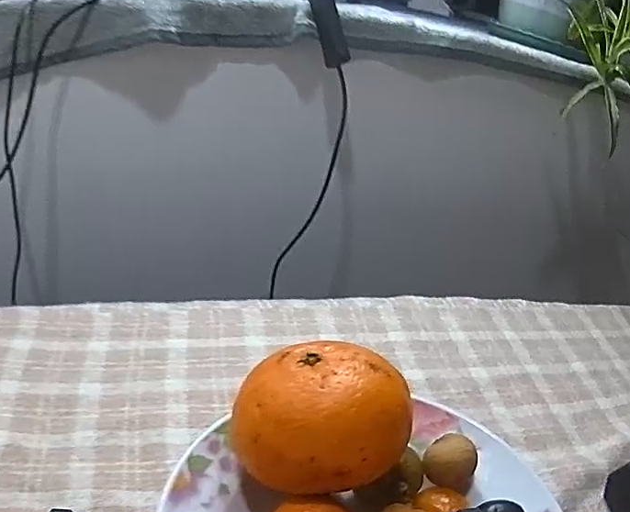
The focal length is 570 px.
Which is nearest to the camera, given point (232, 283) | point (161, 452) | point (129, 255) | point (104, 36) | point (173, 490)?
point (173, 490)

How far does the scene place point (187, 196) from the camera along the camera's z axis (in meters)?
0.500

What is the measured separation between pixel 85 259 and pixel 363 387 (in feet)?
1.247

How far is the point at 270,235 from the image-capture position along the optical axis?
0.541 metres

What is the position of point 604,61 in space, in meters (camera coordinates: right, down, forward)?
(0.246, -0.177, 0.421)

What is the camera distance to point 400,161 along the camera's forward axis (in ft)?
1.758

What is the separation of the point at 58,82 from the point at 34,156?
70mm

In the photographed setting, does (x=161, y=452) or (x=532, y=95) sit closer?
(x=161, y=452)

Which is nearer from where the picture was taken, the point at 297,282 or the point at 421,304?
the point at 421,304

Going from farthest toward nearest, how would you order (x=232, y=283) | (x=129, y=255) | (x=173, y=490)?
(x=232, y=283) → (x=129, y=255) → (x=173, y=490)

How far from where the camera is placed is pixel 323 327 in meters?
0.377

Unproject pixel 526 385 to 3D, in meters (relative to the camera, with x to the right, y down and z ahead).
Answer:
(0.145, 0.082, 0.357)

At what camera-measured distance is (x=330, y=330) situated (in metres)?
0.376

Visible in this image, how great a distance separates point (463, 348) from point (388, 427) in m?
0.197

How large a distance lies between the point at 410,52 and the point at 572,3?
8.70 inches

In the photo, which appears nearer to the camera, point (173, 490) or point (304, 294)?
point (173, 490)

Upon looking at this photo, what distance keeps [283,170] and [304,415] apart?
1.127 ft

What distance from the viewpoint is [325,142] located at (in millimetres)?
508

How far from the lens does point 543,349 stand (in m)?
0.401

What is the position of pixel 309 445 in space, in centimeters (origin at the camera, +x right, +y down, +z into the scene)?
(-0.1, 6.7, 19.3)

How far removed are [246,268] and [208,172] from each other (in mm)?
108

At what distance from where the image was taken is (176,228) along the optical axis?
20.14 inches

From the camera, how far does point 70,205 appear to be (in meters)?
0.473
